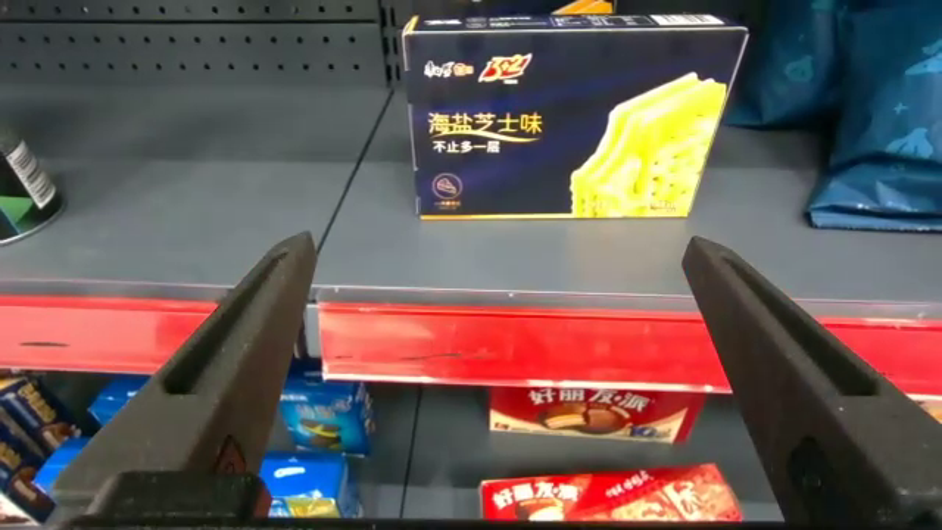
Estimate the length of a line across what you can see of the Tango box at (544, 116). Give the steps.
Physical size ≈ 16.1 cm
Edges: (410, 118), (721, 114)
Size in pixels = √((721 − 410)² + (118 − 114)²) = 311 px
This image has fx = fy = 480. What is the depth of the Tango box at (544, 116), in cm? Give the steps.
Depth = focal length × physical size ÷ size in pixels = 480 × 16.1 ÷ 311 = 24.8 cm
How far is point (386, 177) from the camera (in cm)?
32.5
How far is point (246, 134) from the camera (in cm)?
38.0
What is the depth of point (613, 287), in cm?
24.2
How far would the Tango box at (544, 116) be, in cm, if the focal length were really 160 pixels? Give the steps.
Depth = focal length × physical size ÷ size in pixels = 160 × 16.1 ÷ 311 = 8.3 cm
